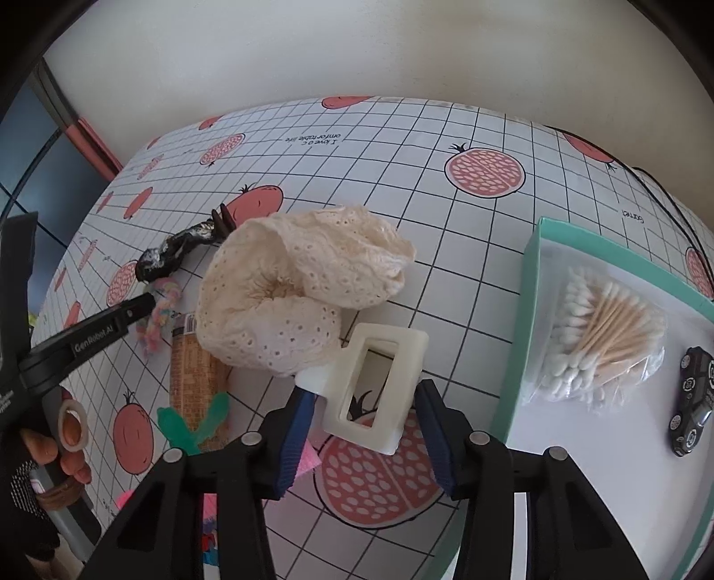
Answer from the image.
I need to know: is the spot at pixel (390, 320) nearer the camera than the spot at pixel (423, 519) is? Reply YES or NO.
NO.
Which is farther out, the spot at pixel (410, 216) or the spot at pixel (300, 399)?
The spot at pixel (410, 216).
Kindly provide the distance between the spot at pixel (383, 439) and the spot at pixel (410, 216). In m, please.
Approx. 0.135 m.
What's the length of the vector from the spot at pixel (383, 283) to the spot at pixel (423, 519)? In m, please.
Approx. 0.117 m.
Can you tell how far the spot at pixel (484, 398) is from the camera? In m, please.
Approx. 0.121 m.
